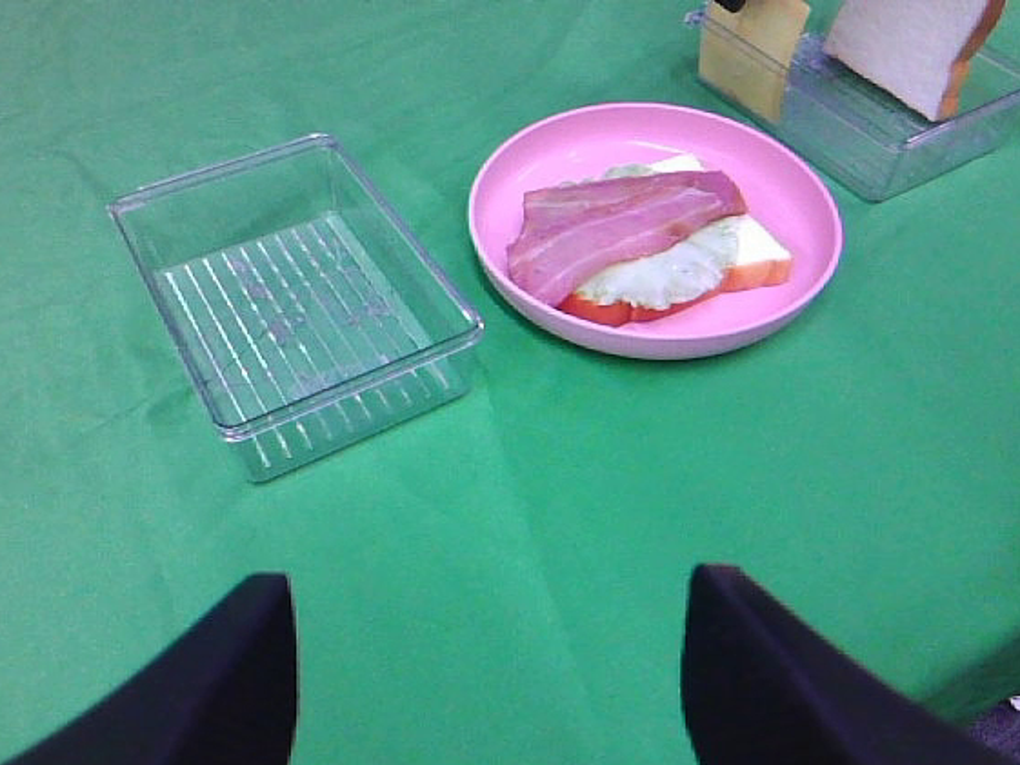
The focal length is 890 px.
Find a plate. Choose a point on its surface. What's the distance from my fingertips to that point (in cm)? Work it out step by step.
Where the fingertips would meet: pixel (484, 632), depth: about 12.1 cm
Plate: pixel (588, 140), depth: about 57.7 cm
Forward = object depth - fingertip depth = 57.7 - 12.1 = 45.6 cm
Right of the fingertips: about 6.6 cm
Down from the fingertips: about -19.6 cm
Straight-line distance = sqrt(forward^2 + right^2 + down^2) = sqrt(45.6^2 + 6.6^2 + (-19.6)^2) = 50.1 cm
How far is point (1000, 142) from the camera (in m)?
0.60
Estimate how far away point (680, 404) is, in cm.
46.1
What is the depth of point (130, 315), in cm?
50.3
